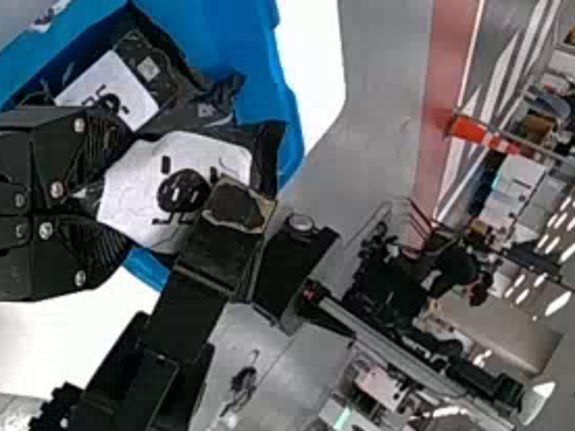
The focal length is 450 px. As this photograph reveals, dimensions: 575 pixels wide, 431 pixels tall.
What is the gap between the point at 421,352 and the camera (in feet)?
7.329

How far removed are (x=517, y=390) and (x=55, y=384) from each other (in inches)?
82.85

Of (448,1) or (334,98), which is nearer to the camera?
(334,98)

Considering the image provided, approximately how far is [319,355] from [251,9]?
15.437 ft

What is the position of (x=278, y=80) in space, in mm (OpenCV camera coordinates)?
(-10, -135, 448)

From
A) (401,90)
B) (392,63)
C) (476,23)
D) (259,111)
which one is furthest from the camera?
(476,23)

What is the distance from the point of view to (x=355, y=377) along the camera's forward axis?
617.0 centimetres

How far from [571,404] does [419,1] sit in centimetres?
428.8

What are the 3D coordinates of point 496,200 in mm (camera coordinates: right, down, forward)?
(3849, -268, 8362)

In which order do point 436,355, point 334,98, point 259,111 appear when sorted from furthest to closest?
point 436,355, point 334,98, point 259,111

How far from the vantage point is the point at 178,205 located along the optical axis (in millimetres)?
180

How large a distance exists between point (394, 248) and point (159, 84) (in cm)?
446.4

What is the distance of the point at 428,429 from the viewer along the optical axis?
6637 mm

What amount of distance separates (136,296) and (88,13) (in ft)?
1.192

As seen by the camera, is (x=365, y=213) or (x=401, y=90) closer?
(x=401, y=90)

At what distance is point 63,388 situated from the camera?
0.269 meters

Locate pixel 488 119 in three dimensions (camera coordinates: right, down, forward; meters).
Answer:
(2.759, -1.320, 6.236)

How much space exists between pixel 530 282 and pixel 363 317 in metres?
6.675

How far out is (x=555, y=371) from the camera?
5463mm

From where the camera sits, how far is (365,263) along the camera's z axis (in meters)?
4.475

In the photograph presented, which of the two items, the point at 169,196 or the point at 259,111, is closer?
the point at 169,196

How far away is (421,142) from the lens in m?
4.290

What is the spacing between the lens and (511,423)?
6.546 feet
